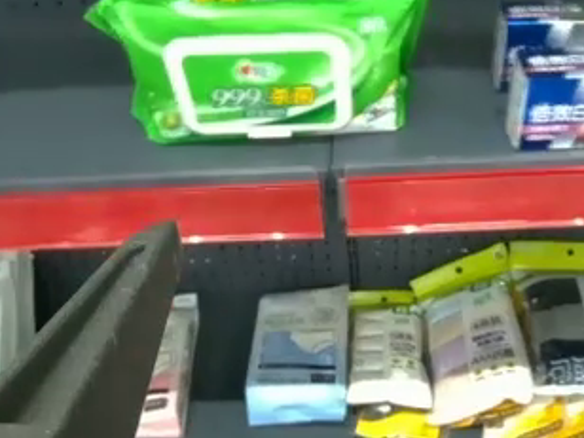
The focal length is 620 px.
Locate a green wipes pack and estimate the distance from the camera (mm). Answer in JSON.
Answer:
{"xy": [262, 52], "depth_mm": 405}

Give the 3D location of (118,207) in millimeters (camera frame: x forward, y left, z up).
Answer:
(448, 118, 7)

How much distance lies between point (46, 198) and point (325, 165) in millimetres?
192

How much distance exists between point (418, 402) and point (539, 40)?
44.2 cm

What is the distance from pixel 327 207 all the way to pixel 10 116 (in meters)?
0.274

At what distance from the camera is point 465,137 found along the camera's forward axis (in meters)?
0.439

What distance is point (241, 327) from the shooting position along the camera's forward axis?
88.0 centimetres

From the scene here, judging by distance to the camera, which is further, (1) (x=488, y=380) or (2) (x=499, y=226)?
(1) (x=488, y=380)

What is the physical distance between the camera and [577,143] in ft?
1.358

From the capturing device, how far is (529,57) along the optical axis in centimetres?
40.8

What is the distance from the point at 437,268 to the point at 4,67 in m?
0.561

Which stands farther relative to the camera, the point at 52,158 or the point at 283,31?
the point at 52,158

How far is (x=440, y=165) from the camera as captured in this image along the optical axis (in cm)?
41.8

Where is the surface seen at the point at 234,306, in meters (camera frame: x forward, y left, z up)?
(0.905, 0.082, -0.126)

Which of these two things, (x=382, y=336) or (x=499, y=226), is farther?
(x=382, y=336)

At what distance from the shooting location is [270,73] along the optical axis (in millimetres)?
415

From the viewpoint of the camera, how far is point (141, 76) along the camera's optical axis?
435 millimetres

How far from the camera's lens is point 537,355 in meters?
0.681
